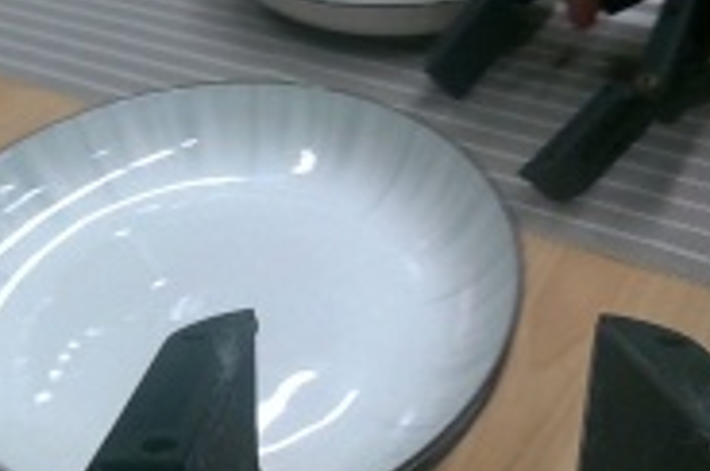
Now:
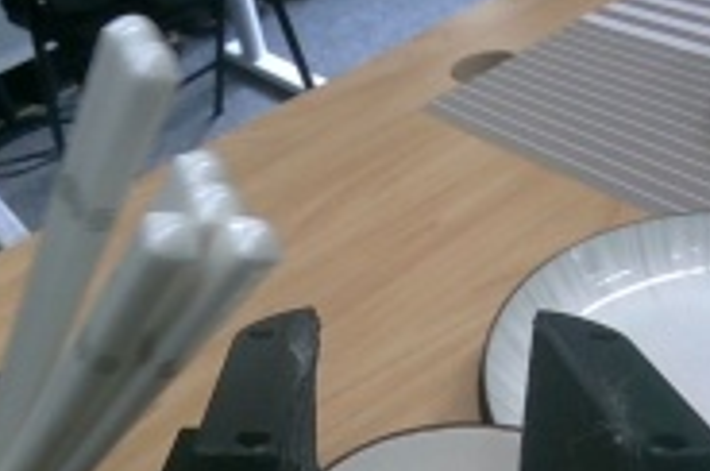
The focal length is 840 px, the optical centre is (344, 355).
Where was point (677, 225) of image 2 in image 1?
[124, 113]
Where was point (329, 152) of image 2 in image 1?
out of view
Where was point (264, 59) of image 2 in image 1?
out of view
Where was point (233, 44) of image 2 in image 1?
out of view
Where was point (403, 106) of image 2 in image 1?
out of view
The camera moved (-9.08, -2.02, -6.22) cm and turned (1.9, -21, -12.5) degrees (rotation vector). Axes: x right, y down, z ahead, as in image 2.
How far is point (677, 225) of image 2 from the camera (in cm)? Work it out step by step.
In image 1: (124, 113)
Lens distortion: small
Without the rotation = (124, 113) rotated by (-1.9, 21, 12.5) degrees = (488, 139)
Disparity in x = 488 − 677 = -189 px
Pixels from centre = 488 − 344 = 144 px
Depth = (focal length × move right − pixels from centre × move ahead) ÷ disparity = (840 × (-9.08) − 144 × (-6.22)) ÷ (-189) = (-7627.2 − (-895.68)) ÷ (-189) = -6731.52 ÷ (-189) = 35.6 cm
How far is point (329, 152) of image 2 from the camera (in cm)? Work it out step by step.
In image 1: out of view, so can't triangulate
Estimated depth ≈ 52.5 cm
